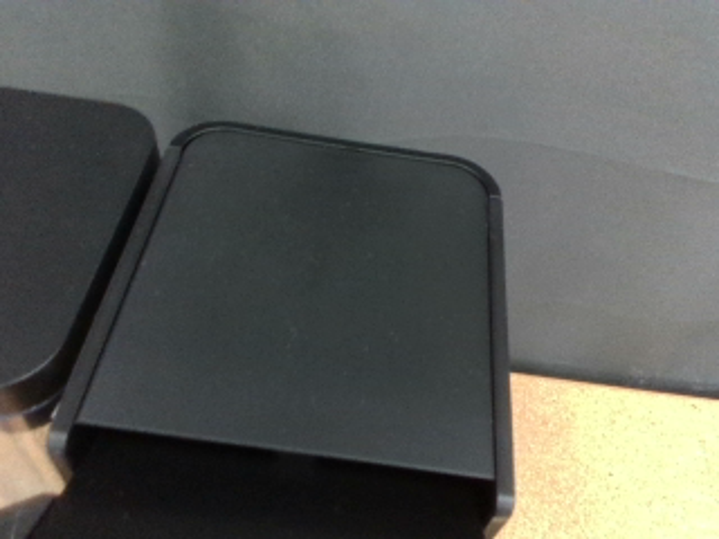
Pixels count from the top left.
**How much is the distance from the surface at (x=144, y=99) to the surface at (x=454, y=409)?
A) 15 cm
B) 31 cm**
B)

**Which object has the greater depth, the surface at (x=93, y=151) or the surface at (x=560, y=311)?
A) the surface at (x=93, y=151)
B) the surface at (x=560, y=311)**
B)

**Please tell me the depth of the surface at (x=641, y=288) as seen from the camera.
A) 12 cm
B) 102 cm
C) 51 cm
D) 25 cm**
C)

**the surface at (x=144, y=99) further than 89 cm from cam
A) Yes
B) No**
B)

